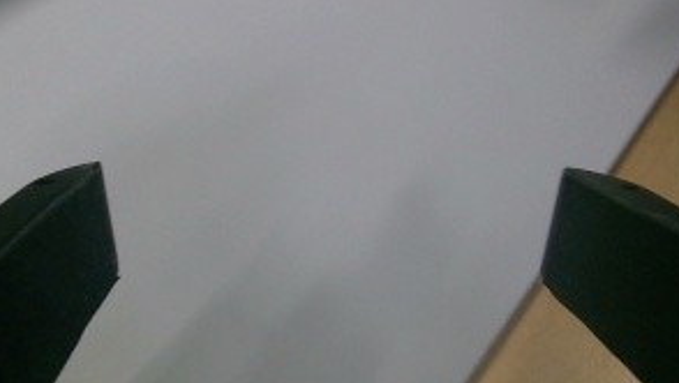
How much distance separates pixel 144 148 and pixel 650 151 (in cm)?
18.1

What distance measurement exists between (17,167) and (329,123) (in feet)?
0.330

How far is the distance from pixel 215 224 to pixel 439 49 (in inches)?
4.19

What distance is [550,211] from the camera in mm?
162

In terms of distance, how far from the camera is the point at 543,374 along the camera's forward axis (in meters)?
0.146

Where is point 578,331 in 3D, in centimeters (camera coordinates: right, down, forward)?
(7.0, 4.1, 15.2)

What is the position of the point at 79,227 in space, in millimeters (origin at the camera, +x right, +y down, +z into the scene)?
(-44, 6, 82)

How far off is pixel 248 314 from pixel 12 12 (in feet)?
0.489

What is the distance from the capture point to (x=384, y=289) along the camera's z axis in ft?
0.466

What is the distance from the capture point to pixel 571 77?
0.191m

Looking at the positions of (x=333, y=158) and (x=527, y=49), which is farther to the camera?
(x=527, y=49)

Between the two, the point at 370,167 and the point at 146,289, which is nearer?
the point at 146,289

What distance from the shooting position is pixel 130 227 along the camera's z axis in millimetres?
143

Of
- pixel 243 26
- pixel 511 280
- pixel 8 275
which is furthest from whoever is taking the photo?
pixel 243 26

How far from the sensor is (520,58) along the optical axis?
0.193 m

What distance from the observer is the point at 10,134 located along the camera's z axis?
15.4 centimetres

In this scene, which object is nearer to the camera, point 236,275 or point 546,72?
point 236,275

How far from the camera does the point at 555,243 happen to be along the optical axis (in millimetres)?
101

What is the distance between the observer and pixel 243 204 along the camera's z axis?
151 millimetres

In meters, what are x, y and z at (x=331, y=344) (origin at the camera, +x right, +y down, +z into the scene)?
(-0.002, 0.041, 0.133)

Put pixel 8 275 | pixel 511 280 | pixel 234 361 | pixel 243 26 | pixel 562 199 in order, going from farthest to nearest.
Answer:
pixel 243 26, pixel 511 280, pixel 234 361, pixel 562 199, pixel 8 275

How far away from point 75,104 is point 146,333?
0.278ft

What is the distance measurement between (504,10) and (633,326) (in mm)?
154
